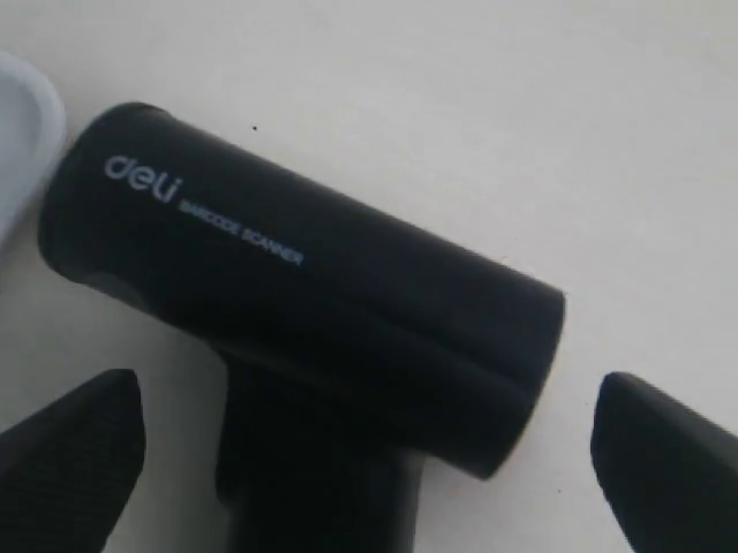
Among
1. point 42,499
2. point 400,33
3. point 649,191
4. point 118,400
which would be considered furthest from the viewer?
point 400,33

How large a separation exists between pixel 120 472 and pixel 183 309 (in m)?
0.034

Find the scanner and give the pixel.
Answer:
[299, 289]

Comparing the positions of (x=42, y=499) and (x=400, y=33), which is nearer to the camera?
(x=42, y=499)

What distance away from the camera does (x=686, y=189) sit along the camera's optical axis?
0.588ft

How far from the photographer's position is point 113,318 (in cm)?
18.2

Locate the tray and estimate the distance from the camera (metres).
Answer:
(17, 126), 0.209 metres

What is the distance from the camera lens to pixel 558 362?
0.166 meters

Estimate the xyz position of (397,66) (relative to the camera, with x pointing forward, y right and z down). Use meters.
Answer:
(0.203, 0.011, -0.067)

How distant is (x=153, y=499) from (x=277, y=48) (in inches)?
6.14

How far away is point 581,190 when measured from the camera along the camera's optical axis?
0.597 ft

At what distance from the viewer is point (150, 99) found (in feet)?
0.684

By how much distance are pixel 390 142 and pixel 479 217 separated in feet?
0.131

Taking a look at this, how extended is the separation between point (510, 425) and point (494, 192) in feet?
0.332

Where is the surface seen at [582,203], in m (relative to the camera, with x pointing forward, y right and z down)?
(0.181, 0.068, -0.016)

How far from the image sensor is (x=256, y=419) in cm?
11.2

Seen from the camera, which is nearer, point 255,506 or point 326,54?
point 255,506

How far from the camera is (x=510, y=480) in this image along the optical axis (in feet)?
0.518

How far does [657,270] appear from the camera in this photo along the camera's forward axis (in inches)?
6.78
